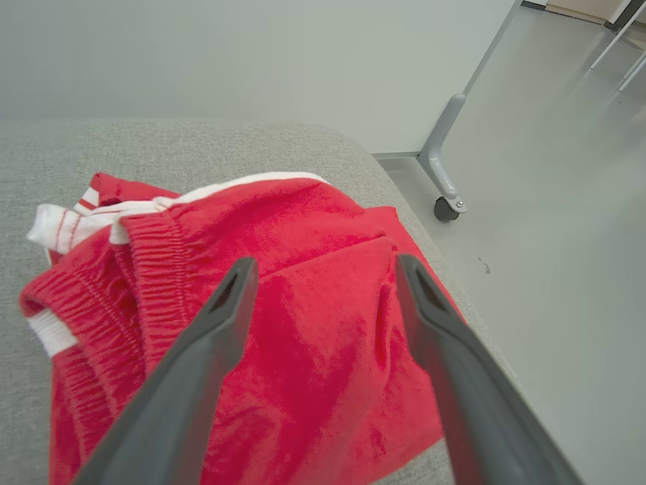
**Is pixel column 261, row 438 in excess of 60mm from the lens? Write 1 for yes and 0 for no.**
1

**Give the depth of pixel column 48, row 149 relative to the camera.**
24.5cm

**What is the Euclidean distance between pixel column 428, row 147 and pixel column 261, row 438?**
84.7cm

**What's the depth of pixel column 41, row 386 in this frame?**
15.3cm

